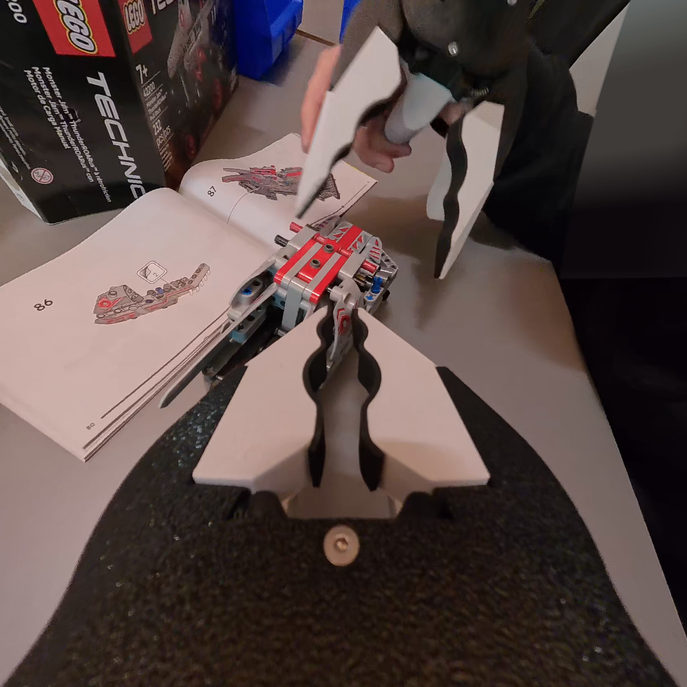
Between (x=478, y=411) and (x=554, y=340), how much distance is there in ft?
0.95

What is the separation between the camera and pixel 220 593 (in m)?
0.04

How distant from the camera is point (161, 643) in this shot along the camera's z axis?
0.132ft

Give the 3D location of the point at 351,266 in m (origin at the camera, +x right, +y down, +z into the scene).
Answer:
(0.004, -0.042, 0.162)

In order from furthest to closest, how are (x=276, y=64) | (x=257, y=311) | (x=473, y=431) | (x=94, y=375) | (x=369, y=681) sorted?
1. (x=276, y=64)
2. (x=94, y=375)
3. (x=257, y=311)
4. (x=473, y=431)
5. (x=369, y=681)

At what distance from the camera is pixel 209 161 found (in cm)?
28.4

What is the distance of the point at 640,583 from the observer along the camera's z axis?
0.20 meters

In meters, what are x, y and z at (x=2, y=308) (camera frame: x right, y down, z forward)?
(-0.221, -0.023, 0.192)

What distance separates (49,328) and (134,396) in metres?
0.08

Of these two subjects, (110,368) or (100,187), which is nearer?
(110,368)

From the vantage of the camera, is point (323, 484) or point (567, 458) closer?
point (323, 484)

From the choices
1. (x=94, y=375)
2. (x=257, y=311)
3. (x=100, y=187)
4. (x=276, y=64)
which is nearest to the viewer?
(x=257, y=311)

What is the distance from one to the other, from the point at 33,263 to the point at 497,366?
0.38 m

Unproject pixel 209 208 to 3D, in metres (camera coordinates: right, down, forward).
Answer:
(-0.123, -0.125, 0.273)

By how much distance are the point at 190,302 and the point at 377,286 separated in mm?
144

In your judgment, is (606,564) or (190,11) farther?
(190,11)

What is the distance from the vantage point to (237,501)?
0.06 metres

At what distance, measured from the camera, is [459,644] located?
0.132ft

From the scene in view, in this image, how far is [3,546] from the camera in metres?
0.14

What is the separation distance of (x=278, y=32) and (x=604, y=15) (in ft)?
3.69

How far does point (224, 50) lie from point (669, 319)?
0.51 m

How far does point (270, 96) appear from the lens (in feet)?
1.35

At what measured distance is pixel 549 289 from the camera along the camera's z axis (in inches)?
13.65
